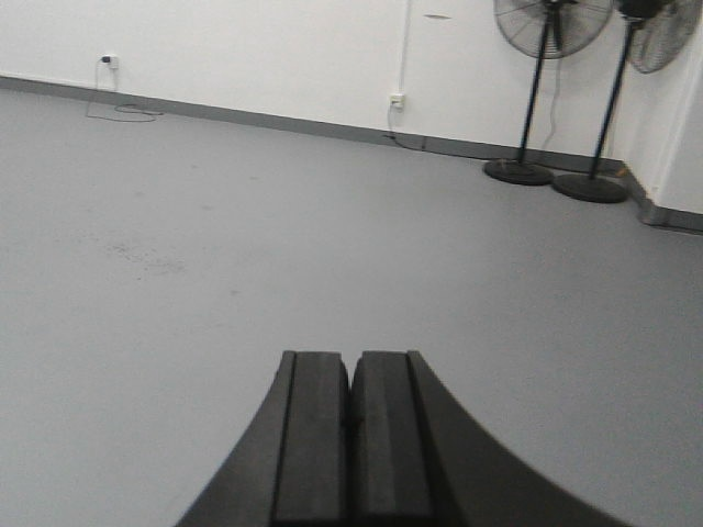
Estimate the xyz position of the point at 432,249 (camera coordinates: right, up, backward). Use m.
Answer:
(0.351, -0.020, -2.213)

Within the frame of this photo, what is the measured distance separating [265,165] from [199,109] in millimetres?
1038

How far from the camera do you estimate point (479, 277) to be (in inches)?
80.13

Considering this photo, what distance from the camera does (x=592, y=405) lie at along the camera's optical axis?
1448 millimetres

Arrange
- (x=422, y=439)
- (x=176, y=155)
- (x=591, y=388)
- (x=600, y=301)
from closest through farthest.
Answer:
(x=422, y=439) → (x=591, y=388) → (x=600, y=301) → (x=176, y=155)

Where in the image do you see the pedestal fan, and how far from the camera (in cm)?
(553,22), 288.5 cm

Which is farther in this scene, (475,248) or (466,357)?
(475,248)

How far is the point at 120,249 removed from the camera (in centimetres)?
204.2

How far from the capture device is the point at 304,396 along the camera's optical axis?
0.412 ft

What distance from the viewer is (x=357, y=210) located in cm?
253.0

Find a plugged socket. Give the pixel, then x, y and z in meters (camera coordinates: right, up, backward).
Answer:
(108,58), at (-1.637, 1.283, -3.768)

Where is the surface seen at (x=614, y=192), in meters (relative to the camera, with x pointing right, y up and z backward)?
(1.424, 0.277, -2.889)

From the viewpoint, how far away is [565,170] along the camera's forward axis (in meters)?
3.248

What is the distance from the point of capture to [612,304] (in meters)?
1.919

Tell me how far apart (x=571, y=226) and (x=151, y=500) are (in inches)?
82.96

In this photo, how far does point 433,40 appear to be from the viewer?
10.541 ft

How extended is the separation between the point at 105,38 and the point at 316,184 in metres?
2.026

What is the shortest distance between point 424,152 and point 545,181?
776 millimetres

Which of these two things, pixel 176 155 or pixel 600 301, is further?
pixel 176 155
